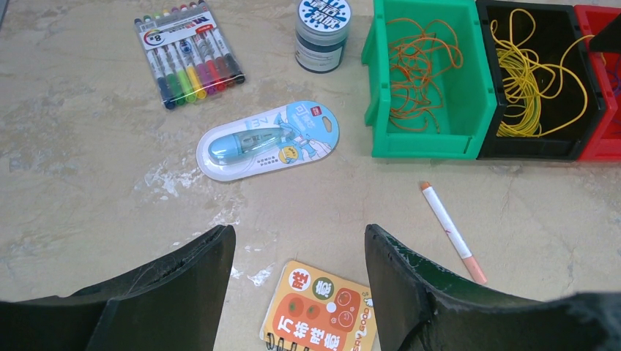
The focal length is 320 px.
### For this image, is point 395,55 less than 20 centimeters away from the camera? Answer yes or no.
no

### Which one is more in the foreground, the green plastic bin at 469,88 or point 433,333?
point 433,333

### How far from the camera would you say the mottled beige table at 88,190 is, in centimeters? Round it.
34

